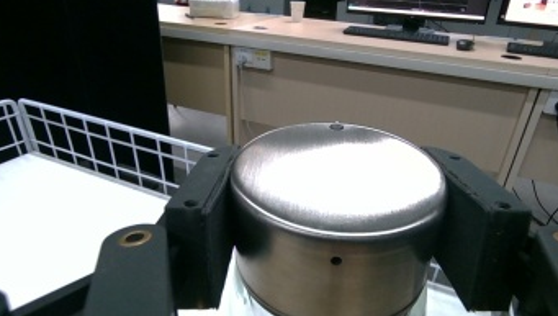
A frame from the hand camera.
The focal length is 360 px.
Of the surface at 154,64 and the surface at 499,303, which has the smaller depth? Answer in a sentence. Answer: That's the surface at 499,303.
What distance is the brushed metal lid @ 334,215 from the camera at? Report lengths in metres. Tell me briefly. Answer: Approximately 0.06 m.
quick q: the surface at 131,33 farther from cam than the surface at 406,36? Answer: no
